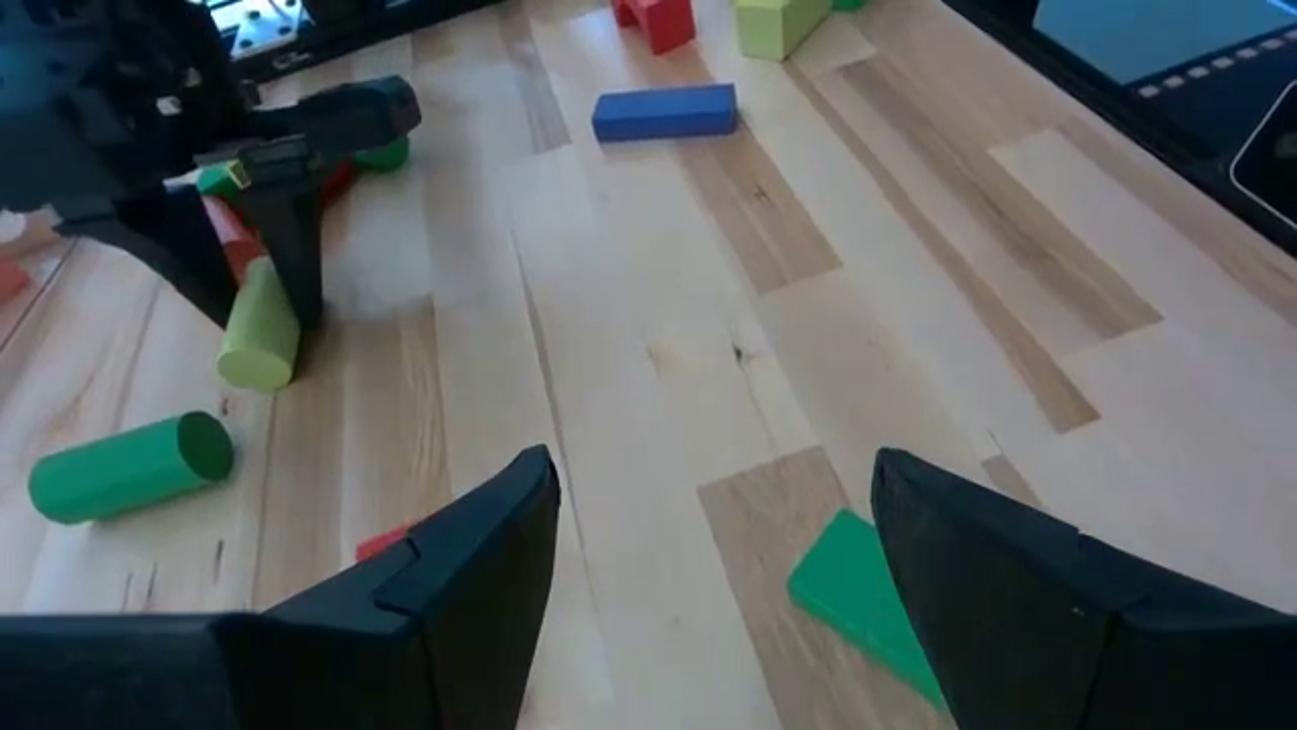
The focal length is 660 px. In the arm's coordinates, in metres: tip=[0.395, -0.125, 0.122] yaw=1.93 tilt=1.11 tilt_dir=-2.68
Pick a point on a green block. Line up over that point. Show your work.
Green block: pixel (840, 580)
Where the gripper would land: (769, 689)
Offset right in the image ~ 0.024 m
Offset up in the image ~ 0.023 m
Image right, in the arm's axes = (cos(yaw), sin(yaw)) = (cos(1.93), sin(1.93)) = (-0.352, 0.936)
Image up, in the arm's axes = (-sin(yaw), cos(yaw)) = (-0.936, -0.352)
Move = offset right * image right + offset up * image up = 0.024 * (-0.352, 0.936) + 0.023 * (-0.936, -0.352) = (-0.030, 0.014) m
Goal = tip + move = (0.395, -0.125) + (-0.030, 0.014) = (0.365, -0.111) m
Length of the move = sqrt((-0.030)**2 + 0.014**2) = 0.033 m
Lined up before moving (within 0.02 m)? 0.033 >= 0.02, so no
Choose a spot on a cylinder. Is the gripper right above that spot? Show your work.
Cylinder: pixel (146, 465)
Where the gripper would land: (769, 689)
Offset right in the image ~ -0.226 m
Offset up in the image ~ 0.083 m
Image right, in the arm's axes = (cos(yaw), sin(yaw)) = (cos(1.93), sin(1.93)) = (-0.352, 0.936)
Image up, in the arm's axes = (-sin(yaw), cos(yaw)) = (-0.936, -0.352)
Move = offset right * image right + offset up * image up = -0.226 * (-0.352, 0.936) + 0.083 * (-0.936, -0.352) = (0.002, -0.241) m
Goal = tip + move = (0.395, -0.125) + (0.002, -0.241) = (0.397, -0.366) m
Length of the move = sqrt(0.002**2 + (-0.241)**2) = 0.241 m
Lined up (within 0.02 m)? 0.241 >= 0.02, so no
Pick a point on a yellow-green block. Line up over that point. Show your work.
Yellow-green block: pixel (258, 345)
Where the gripper would land: (769, 689)
Offset right in the image ~ -0.202 m
Offset up in the image ~ 0.140 m
Image right, in the arm's axes = (cos(yaw), sin(yaw)) = (cos(1.93), sin(1.93)) = (-0.352, 0.936)
Image up, in the arm's axes = (-sin(yaw), cos(yaw)) = (-0.936, -0.352)
Move = offset right * image right + offset up * image up = -0.202 * (-0.352, 0.936) + 0.140 * (-0.936, -0.352) = (-0.060, -0.238) m
Goal = tip + move = (0.395, -0.125) + (-0.060, -0.238) = (0.335, -0.363) m
Length of the move = sqrt((-0.060)**2 + (-0.238)**2) = 0.245 m
Lined up before moving (within 0.02 m)? 0.245 >= 0.02, so no
